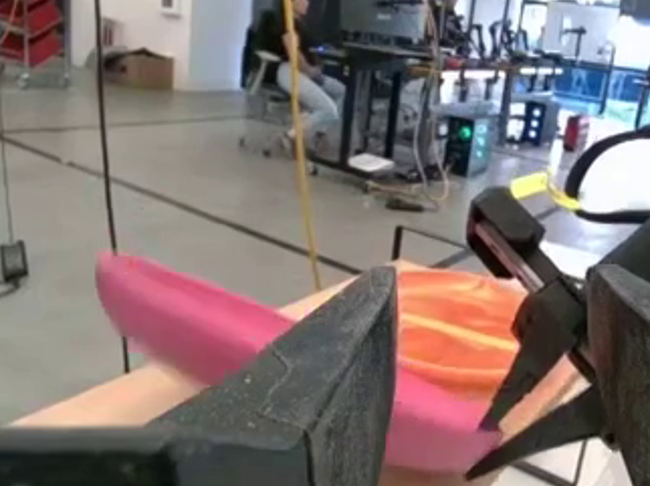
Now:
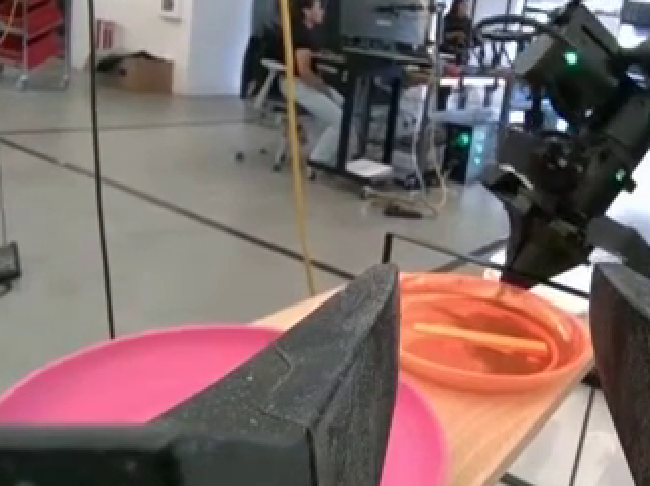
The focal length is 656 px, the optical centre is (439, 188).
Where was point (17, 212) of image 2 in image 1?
[22, 210]
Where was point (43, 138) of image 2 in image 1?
[46, 136]
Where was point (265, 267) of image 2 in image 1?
[270, 262]
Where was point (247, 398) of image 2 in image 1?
on the gripper
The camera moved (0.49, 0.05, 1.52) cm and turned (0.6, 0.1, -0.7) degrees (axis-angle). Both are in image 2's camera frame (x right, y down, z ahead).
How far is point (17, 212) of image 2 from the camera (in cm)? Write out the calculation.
In image 1: (22, 210)
Lens distortion: small
Corrected for the turn = (22, 210) rotated by (-0.6, -0.1, 0.7) degrees = (20, 212)
Disparity in x = 20 − 17 = 3 px, too small to triangulate
Estimated depth ≈ 327.2 cm
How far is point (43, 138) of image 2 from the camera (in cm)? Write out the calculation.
In image 1: (46, 136)
Lens distortion: small
Corrected for the turn = (46, 136) rotated by (-0.6, -0.1, 0.7) degrees = (45, 138)
Disparity in x = 45 − 43 = 2 px, too small to triangulate
Estimated depth ≈ 456.9 cm
